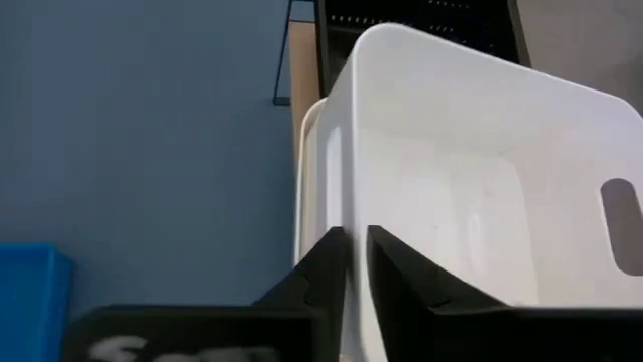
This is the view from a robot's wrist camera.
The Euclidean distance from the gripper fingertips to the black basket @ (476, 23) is 24.7 centimetres.
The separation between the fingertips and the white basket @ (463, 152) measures 12.2 centimetres.
